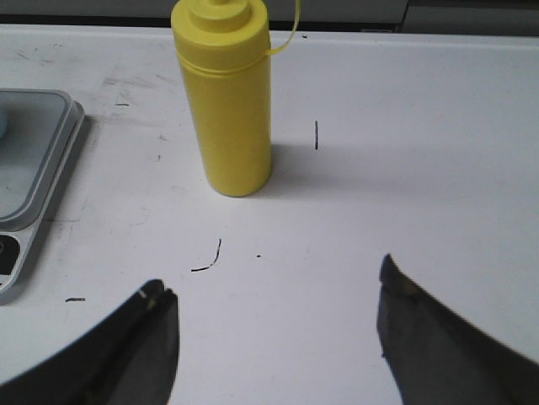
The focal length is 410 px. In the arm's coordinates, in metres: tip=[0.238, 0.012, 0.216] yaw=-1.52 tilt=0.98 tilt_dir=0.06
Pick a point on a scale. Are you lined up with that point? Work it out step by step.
Scale: pixel (38, 139)
Going straight down, the gripper lands: below the picture
Offset right in the picture ≈ -0.211 m
Offset up in the picture ≈ 0.215 m
Picture right, in the arm's axes = (cos(yaw), sin(yaw)) = (cos(-1.52), sin(-1.52)) = (0.051, -0.999)
Picture up, in the arm's axes = (-sin(yaw), cos(yaw)) = (0.999, 0.051)
Move = offset right × picture right + offset up × picture up = -0.211 × (0.051, -0.999) + 0.215 × (0.999, 0.051) = (0.204, 0.222) m
Target = tip + move = (0.238, 0.012) + (0.204, 0.222) = (0.442, 0.234) m
Length of the move = √(0.204² + 0.222²) = 0.301 m
Lined up (within 0.02 m)? 0.301 ≥ 0.02, so no
